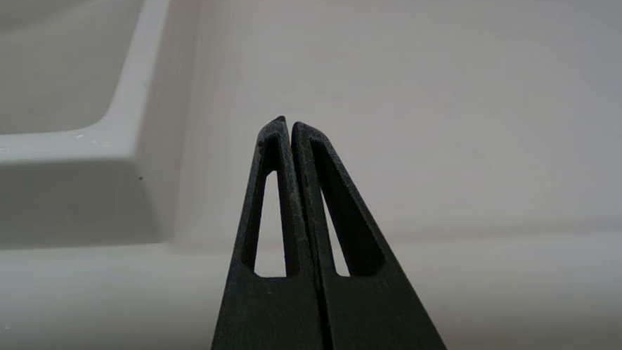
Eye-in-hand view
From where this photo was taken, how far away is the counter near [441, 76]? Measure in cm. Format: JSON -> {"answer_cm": 29.3}
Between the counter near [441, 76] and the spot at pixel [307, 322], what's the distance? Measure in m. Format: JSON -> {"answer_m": 0.250}
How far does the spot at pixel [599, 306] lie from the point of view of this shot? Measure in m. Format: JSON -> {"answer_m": 0.203}
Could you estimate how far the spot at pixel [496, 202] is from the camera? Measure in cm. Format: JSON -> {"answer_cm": 23.2}
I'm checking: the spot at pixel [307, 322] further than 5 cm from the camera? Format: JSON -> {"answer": true}
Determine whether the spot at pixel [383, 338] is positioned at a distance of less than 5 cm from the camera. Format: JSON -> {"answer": false}
